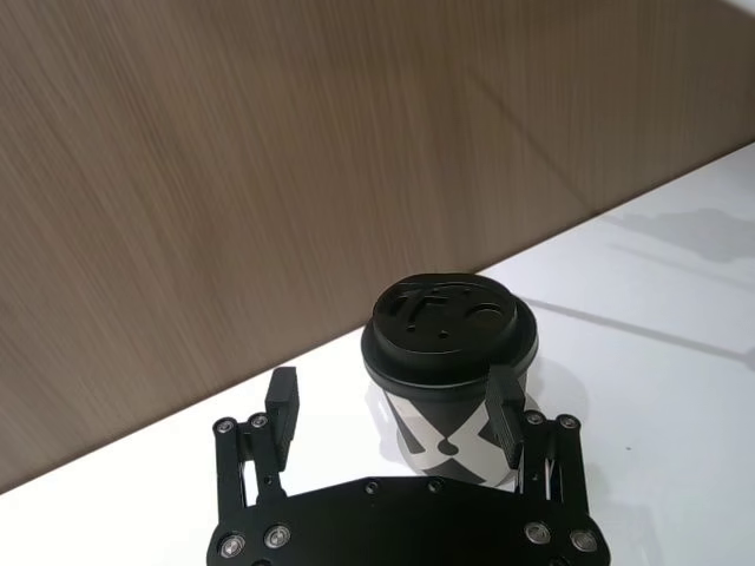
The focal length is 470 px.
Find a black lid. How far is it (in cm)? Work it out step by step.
Pixel: (439, 327)
Edge pixels: (363, 338), (534, 327)
Apparent size = sqrt((534 - 363)^2 + (338 - 327)^2) = 171 px
Physical size ≈ 8.1 cm
Distance = focal length * physical size / apparent size = 470 * 8.1 / 171 = 22.3 cm
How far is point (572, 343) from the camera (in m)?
0.343
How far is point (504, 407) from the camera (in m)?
0.164
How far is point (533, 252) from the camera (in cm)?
46.5
